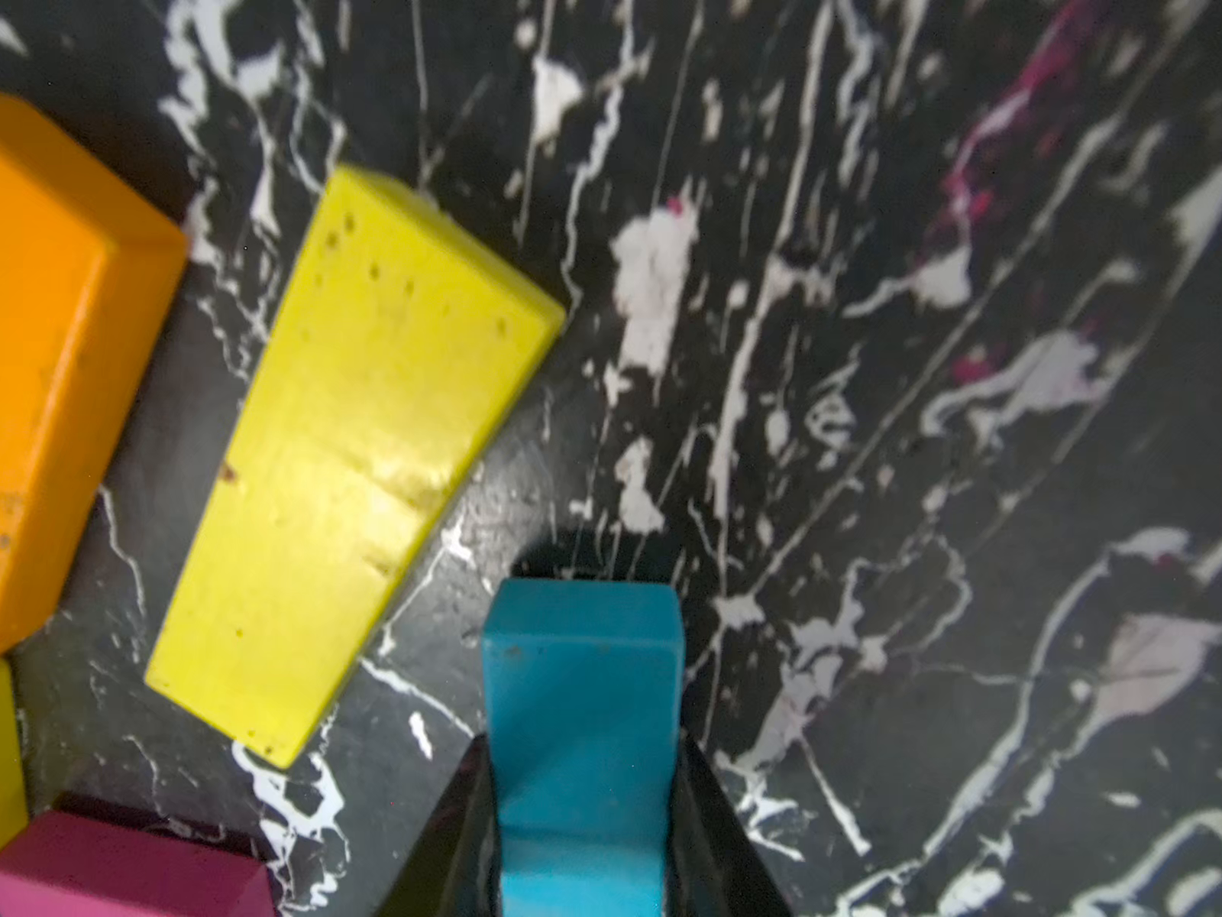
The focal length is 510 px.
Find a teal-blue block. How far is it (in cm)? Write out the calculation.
Position in the image: (581, 644)
Edges: (489, 748), (676, 748)
Span in the image = 676 - 489 = 187 px
True span ≈ 2.8 cm
Distance from the camera = focal length · true span / span in the image = 510 · 2.8 / 187 = 7.6 cm
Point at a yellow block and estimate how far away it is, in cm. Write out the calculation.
Position in the image: (413, 329)
Edges: (241, 416), (428, 530)
Span in the image = √((428 - 241)² + (530 - 416)²) = 219 px
True span ≈ 2.8 cm
Distance from the camera = focal length · true span / span in the image = 510 · 2.8 / 219 = 6.5 cm
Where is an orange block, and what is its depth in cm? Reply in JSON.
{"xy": [31, 262], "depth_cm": 6.5}
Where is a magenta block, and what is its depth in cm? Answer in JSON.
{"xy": [82, 867], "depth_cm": 12.1}
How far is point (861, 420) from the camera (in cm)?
7.2
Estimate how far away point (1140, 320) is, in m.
0.064
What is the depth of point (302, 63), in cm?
6.6
